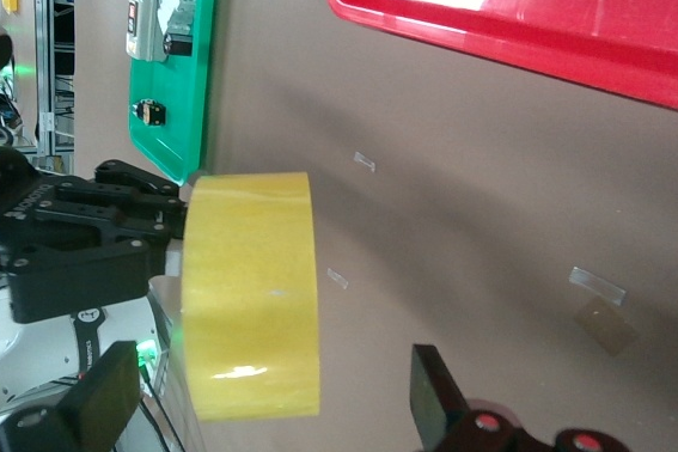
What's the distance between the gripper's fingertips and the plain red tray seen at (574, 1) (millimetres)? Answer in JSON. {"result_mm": 265}
